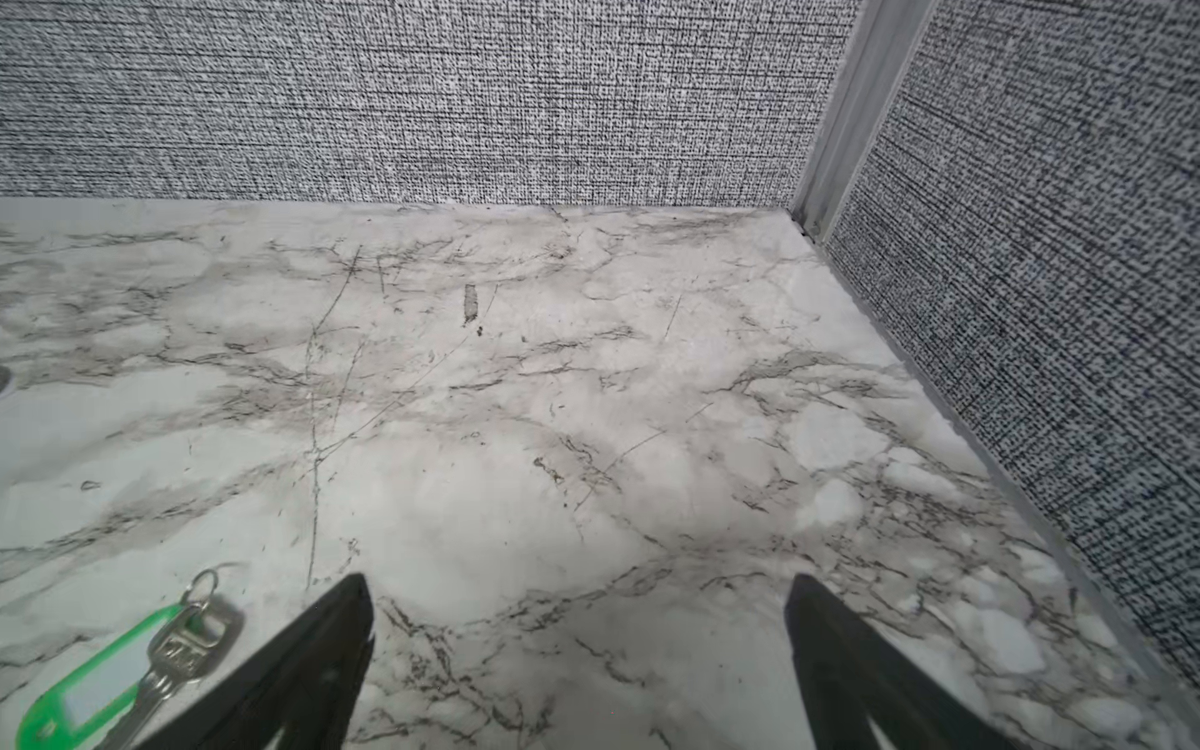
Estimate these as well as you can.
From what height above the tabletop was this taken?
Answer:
The camera is 18.6 cm above the tabletop.
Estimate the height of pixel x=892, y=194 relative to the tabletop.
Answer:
Measured up from the tabletop, pixel x=892, y=194 is at 3.6 cm.
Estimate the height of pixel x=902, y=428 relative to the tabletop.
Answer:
Relative to the tabletop, the height of pixel x=902, y=428 is 0.0 cm.
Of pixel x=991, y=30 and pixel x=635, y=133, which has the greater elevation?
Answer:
Of pixel x=991, y=30 and pixel x=635, y=133, pixel x=991, y=30 is higher.
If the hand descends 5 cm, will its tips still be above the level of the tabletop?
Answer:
Yes
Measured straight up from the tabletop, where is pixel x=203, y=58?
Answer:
Pixel x=203, y=58 is 9.6 cm above the tabletop.
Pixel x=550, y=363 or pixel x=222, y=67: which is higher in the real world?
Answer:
Of pixel x=550, y=363 and pixel x=222, y=67, pixel x=222, y=67 is higher.
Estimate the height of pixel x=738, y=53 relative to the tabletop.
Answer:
Relative to the tabletop, the height of pixel x=738, y=53 is 11.3 cm.
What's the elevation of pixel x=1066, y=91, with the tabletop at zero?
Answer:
Relative to the tabletop, the height of pixel x=1066, y=91 is 13.0 cm.
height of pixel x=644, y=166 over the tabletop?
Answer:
Measured up from the tabletop, pixel x=644, y=166 is at 2.0 cm.
